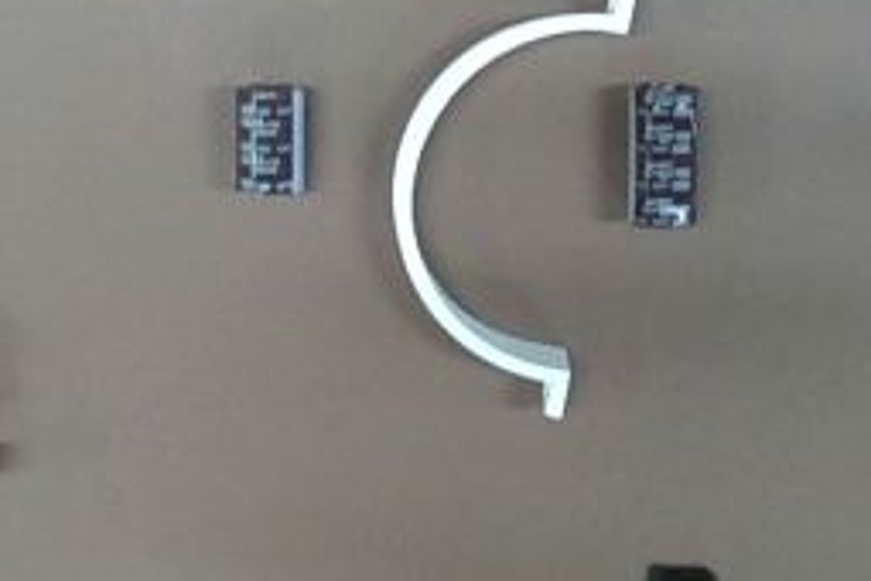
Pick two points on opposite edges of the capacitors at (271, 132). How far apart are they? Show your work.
Actual span: about 4.9 cm
Opposite edges: (271, 83), (271, 196)
Apparent span = 196 - 83 = 113 px
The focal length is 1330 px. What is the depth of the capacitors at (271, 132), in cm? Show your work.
Distance from the camera = focal length * actual span / apparent span = 1330 * 4.9 / 113 = 57.7 cm
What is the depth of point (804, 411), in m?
0.62
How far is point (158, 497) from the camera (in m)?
0.62
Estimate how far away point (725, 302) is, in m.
0.61
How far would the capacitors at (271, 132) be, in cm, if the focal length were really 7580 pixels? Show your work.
Distance from the camera = focal length * actual span / apparent span = 7580 * 4.9 / 113 = 328.7 cm
